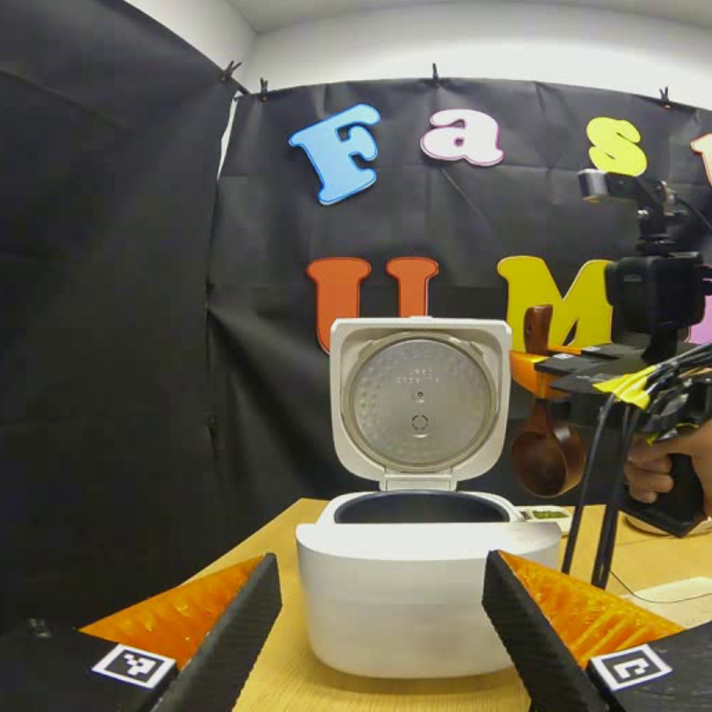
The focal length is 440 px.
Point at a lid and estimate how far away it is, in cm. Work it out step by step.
Location: (418, 369)
Endpoints: (330, 405), (506, 401)
Apparent span = sqrt((506 - 330)**2 + (405 - 401)**2) = 176 px
True span ~ 23.3 cm
Distance from the camera = focal length * true span / apparent span = 440 * 23.3 / 176 = 58.2 cm
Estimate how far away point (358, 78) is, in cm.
116.4
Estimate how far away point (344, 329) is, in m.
0.558
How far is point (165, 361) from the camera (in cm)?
95.0
